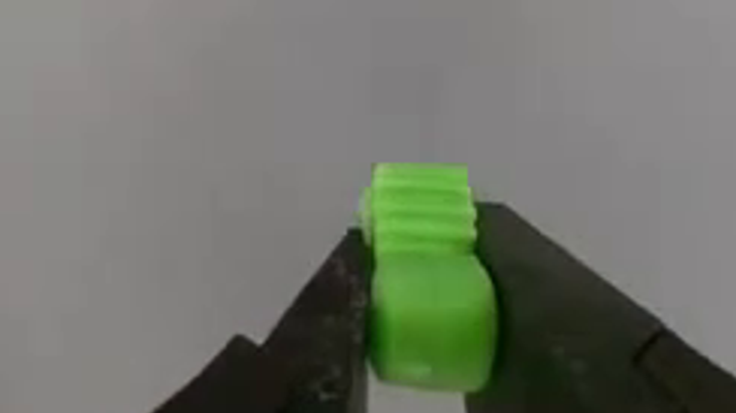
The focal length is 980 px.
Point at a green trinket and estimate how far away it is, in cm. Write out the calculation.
Location: (426, 275)
Edge pixels: (371, 283), (485, 273)
Size in pixels = sqrt((485 - 371)^2 + (283 - 273)^2) = 114 px
True size ≈ 1.0 cm
Distance = focal length * true size / size in pixels = 980 * 1.0 / 114 = 8.6 cm
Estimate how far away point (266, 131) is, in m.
0.136
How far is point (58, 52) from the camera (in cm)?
13.3
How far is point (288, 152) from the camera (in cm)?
13.7
